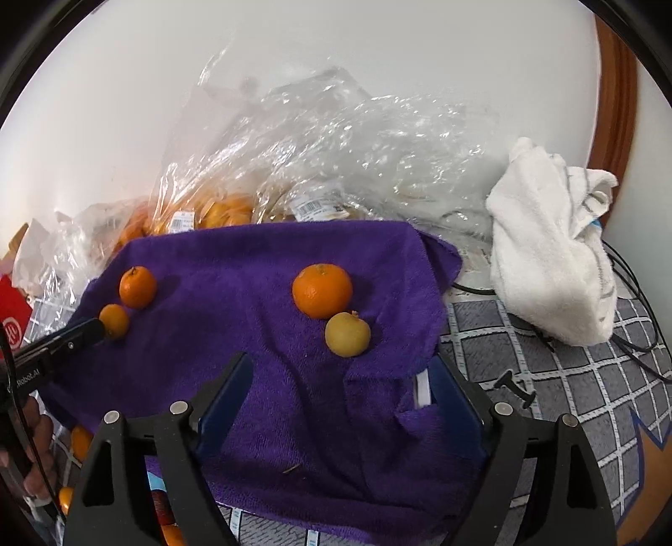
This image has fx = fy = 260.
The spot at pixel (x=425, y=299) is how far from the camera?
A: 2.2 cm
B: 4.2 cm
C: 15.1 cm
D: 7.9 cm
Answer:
C
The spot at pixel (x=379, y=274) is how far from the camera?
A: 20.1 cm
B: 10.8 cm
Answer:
A
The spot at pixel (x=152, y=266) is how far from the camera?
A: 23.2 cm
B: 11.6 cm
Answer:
A
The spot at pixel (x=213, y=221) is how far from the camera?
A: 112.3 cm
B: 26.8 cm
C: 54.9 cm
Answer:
B
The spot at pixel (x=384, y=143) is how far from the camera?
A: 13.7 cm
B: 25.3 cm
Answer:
B
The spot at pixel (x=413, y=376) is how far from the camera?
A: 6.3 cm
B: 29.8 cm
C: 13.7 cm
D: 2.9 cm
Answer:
C
